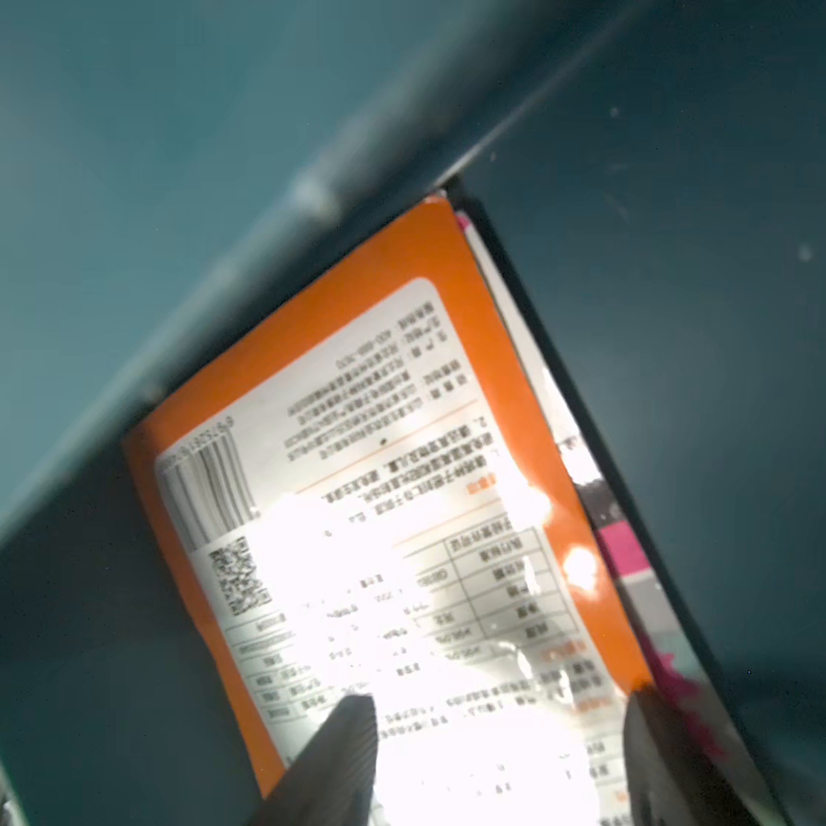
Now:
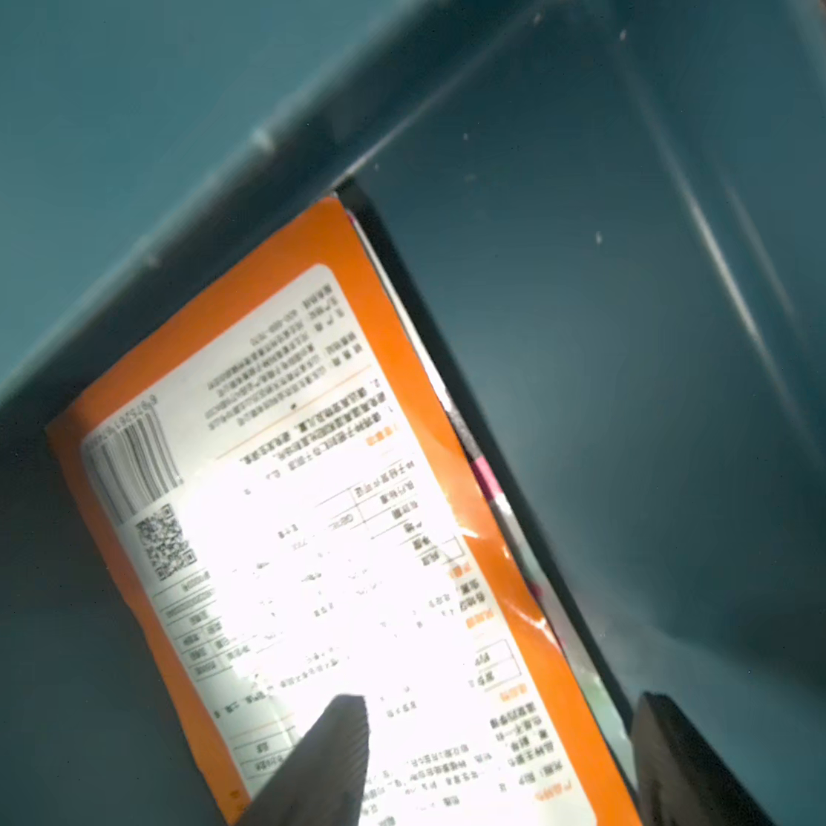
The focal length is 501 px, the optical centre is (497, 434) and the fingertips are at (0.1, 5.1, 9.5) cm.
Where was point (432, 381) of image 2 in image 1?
[550, 424]
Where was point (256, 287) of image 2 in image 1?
[346, 301]
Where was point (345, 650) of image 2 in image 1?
[431, 715]
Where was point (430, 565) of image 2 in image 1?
[535, 637]
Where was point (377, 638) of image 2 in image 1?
[469, 708]
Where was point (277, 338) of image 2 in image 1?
[367, 361]
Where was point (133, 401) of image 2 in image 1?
[209, 421]
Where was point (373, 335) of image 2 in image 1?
[481, 365]
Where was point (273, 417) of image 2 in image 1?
[360, 452]
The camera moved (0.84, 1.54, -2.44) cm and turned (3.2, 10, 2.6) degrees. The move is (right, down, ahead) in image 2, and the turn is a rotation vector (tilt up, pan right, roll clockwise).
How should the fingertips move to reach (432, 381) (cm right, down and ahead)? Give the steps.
In image 1: (550, 424)
Lens distortion: small
Without the rotation = (550, 424) rotated by (-3.2, -10, -2.6) degrees = (462, 452)
Disparity in y = 452 - 381 = 71 px
Pixels from centre = 452 - 434 = 18 px
Depth = (focal length * move down - pixels from centre * move ahead) / disparity = (501 * 1.54 - 18 * (-2.44)) / 71 = (771.54 - (-43.92)) / 71 = 815.46 / 71 = 11.5 cm
Right of the camera = (x - centre x) * depth / focal length = (432 - 497) * 11.5 / 501 = -1.5 cm
Down from the camera = (y - centre y) * depth / focal length = (381 - 434) * 11.5 / 501 = -1.2 cm
Offset = (right, down, depth) - fingertips = (-1.5, -1.2, 11.5) - (0.1, 5.1, 9.5) = (-1.6, -6.3, 2.0) cm
If I closed now, would that point be between the fingertips? no
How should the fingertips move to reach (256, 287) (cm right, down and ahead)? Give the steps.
In image 1: (346, 301)
Lens distortion: small
Without the rotation = (346, 301) rotated by (-3.2, -10, -2.6) degrees = (241, 332)
Disparity in y = 332 - 287 = 45 px
Pixels from centre = 332 - 434 = -102 px
Depth = (focal length * move down - pixels from centre * move ahead) / disparity = (501 * 1.54 - (-102) * (-2.44)) / 45 = (771.54 - 248.88) / 45 = 522.66 / 45 = 11.6 cm
Right of the camera: about -5.6 cm
Down from the camera: about -3.2 cm
Offset = (right, down, depth) - fingertips = (-5.6, -3.2, 11.6) - (0.1, 5.1, 9.5) = (-5.7, -8.3, 2.1) cm
If I closed now, would that point be between the fingertips? no
